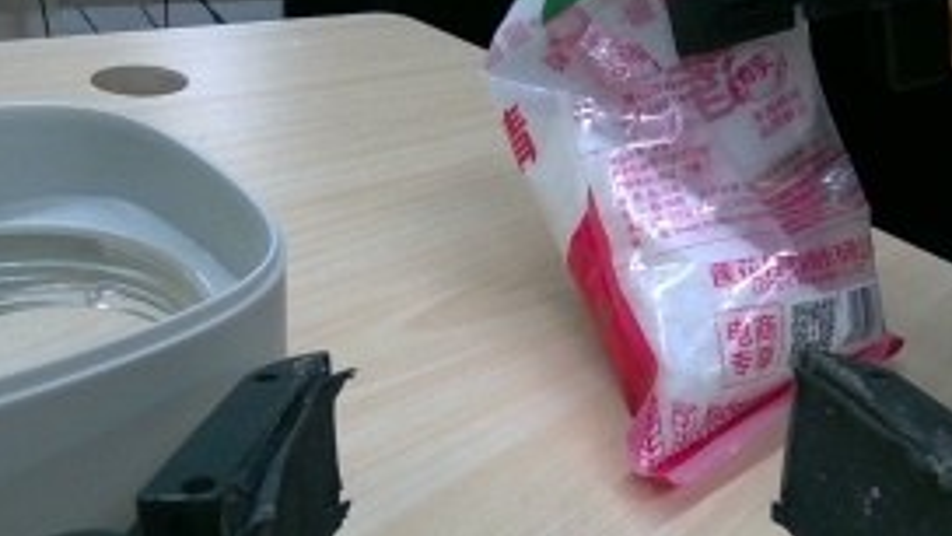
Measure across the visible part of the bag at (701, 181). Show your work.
Real span ≈ 10.7 cm
Edges: (552, 223), (842, 143)
Span in the image = √((842 - 552)² + (223 - 143)²) = 301 px
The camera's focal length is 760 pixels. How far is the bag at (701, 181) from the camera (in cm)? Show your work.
Depth = focal length × real span / span in the image = 760 × 10.7 / 301 = 27.0 cm
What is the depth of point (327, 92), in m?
0.445
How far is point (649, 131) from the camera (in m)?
0.260
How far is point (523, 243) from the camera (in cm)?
33.7
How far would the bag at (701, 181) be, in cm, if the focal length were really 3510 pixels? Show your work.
Depth = focal length × real span / span in the image = 3510 × 10.7 / 301 = 124.8 cm
